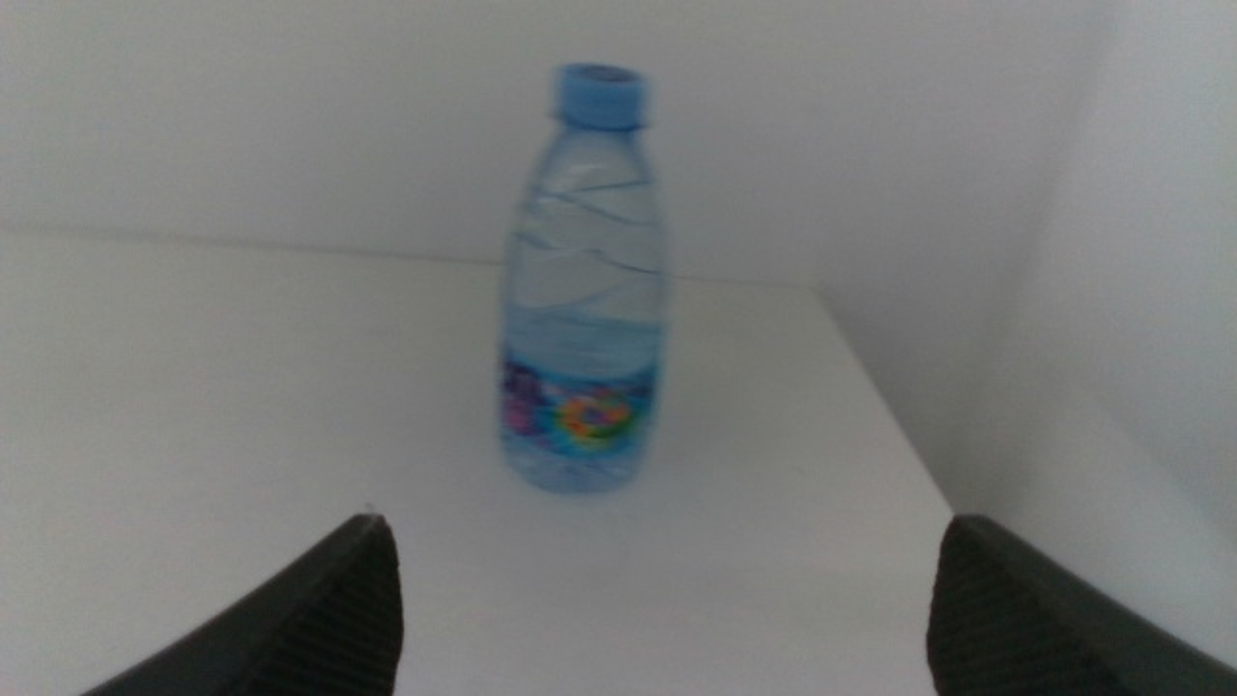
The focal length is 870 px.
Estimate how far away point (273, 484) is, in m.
0.345
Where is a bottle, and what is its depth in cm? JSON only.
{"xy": [586, 283], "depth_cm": 31.4}
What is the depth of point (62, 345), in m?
0.402
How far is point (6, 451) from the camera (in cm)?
33.8
